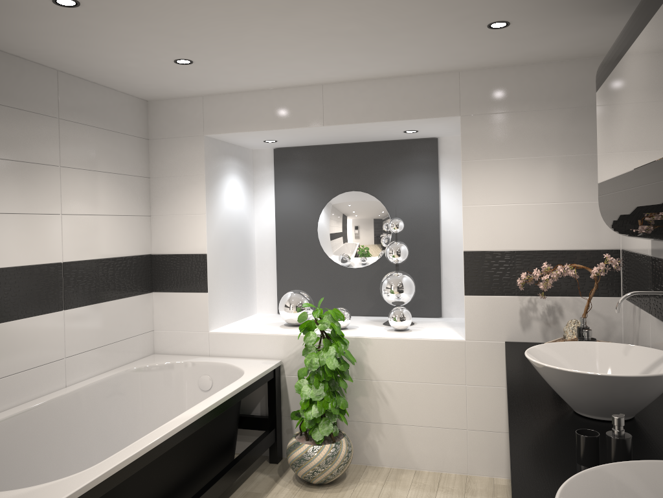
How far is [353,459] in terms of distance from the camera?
380 centimetres

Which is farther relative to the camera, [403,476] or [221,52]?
[403,476]

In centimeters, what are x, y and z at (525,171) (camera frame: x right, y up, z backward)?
(117, 35, -348)

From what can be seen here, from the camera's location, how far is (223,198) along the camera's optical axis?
14.2 feet

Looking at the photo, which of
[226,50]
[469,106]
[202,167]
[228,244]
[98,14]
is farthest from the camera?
[228,244]

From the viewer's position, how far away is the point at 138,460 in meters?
2.39

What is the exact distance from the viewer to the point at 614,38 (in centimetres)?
302

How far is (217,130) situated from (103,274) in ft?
4.07

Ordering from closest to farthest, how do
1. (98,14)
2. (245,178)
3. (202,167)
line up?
(98,14) < (202,167) < (245,178)

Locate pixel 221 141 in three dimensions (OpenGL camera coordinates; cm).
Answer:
(-83, 67, -433)

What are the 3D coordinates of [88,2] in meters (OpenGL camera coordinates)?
(-1.01, 0.94, -2.38)

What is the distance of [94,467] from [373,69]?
101 inches

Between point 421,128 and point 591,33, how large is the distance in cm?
133

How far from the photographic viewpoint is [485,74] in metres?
3.53

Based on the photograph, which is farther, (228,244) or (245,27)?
(228,244)

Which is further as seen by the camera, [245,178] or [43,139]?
[245,178]

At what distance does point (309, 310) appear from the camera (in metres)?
4.18

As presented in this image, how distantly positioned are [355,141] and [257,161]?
0.88 m

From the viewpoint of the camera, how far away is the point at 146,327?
13.6 feet

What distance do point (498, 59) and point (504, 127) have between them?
0.40 meters

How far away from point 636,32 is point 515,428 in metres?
1.37

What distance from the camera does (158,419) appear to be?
386 cm

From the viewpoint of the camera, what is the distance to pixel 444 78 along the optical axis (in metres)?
3.60
